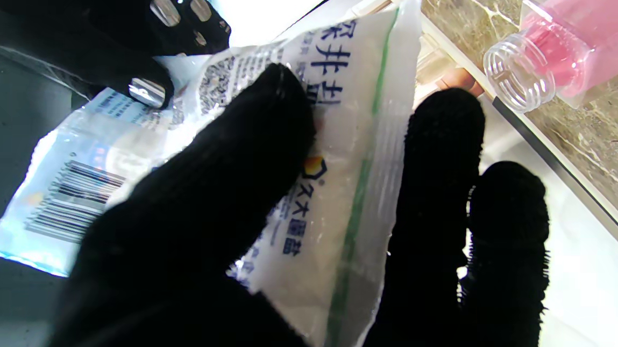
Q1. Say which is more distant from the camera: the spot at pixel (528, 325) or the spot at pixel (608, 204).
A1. The spot at pixel (608, 204)

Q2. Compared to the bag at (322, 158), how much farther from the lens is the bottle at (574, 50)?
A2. 6.3 cm

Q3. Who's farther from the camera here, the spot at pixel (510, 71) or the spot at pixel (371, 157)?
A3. The spot at pixel (510, 71)

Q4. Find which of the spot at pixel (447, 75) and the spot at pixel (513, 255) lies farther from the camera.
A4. The spot at pixel (447, 75)

